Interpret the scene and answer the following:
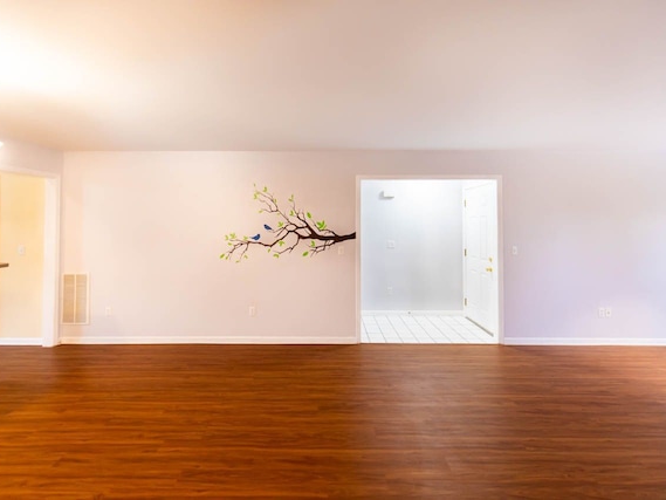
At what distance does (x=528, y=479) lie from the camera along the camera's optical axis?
6.49 ft

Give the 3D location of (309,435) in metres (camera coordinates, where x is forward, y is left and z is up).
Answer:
(2.35, 0.16, -1.26)

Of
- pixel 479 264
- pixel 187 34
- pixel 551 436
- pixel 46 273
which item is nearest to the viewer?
pixel 187 34

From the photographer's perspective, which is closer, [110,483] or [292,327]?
[110,483]

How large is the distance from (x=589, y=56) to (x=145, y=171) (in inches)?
175

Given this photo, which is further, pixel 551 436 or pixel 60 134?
pixel 60 134

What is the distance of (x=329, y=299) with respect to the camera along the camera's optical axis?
440 cm

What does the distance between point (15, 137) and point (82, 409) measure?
2.99m

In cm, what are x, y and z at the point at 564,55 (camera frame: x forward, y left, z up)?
(210, -136, 114)

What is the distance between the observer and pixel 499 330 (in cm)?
444

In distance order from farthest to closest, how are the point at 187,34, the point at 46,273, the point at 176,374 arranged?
the point at 46,273, the point at 176,374, the point at 187,34

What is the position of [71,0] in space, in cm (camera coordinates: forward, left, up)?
(149, 116, 111)

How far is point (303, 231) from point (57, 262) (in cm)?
307

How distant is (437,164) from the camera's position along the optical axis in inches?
173

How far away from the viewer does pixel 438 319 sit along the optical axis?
5.85 metres

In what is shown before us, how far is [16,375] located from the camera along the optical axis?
3248 mm

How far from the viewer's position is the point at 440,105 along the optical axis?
283cm

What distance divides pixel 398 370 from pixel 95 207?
4.12 m

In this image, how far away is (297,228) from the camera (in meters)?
4.37

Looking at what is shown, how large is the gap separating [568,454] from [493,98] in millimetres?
2494

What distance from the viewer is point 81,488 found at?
5.91 ft

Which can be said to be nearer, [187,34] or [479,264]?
[187,34]

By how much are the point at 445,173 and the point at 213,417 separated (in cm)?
369
